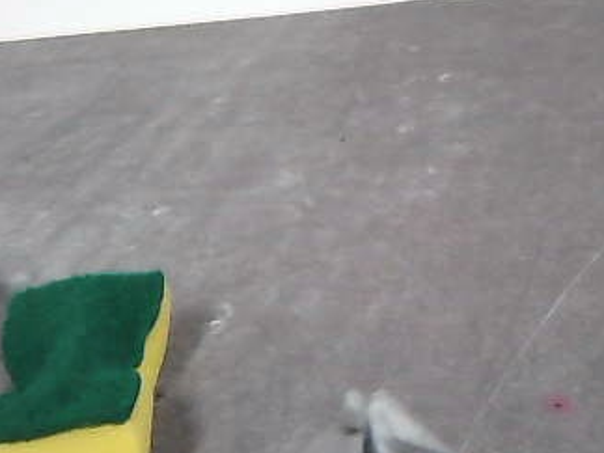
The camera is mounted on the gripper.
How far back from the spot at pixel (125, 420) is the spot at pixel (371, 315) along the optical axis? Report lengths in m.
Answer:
0.073
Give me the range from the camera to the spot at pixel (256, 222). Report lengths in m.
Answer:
0.458
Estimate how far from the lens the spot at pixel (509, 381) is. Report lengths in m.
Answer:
0.312
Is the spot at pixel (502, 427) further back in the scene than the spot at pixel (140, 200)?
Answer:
no
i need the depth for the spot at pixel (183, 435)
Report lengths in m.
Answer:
0.324
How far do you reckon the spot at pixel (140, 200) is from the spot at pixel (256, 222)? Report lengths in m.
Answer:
0.088
